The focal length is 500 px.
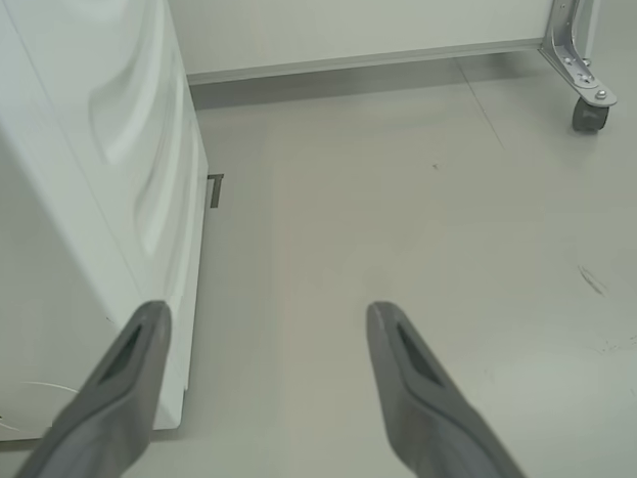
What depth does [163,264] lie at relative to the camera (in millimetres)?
480

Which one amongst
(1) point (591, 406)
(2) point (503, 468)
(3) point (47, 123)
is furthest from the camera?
(1) point (591, 406)

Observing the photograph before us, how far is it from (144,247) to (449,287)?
0.383 m

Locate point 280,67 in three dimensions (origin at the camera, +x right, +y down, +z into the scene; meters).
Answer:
(-0.072, -0.295, 0.904)

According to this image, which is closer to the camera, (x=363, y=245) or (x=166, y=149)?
(x=166, y=149)

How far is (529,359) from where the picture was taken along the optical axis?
562mm

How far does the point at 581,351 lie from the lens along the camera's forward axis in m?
0.569

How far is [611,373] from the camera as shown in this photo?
21.54 inches

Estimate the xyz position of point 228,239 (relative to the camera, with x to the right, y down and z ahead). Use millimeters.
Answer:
(-134, -3, 722)

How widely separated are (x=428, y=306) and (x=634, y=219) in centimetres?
31.3

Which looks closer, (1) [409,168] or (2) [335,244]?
(2) [335,244]

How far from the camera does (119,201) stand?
1.230 feet

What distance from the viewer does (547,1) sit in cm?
89.7

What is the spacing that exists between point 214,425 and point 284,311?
171 millimetres

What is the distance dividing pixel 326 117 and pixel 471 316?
0.491 m

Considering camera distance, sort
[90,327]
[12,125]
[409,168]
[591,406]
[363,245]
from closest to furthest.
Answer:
[12,125]
[90,327]
[591,406]
[363,245]
[409,168]

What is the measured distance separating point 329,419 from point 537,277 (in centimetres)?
32.0

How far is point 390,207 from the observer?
2.482ft

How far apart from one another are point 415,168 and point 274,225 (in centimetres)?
24.2

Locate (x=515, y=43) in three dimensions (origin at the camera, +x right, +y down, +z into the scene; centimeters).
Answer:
(32.3, -32.5, 93.6)

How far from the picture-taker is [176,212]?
56.0cm

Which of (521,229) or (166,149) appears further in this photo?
(521,229)

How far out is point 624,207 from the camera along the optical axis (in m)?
0.737
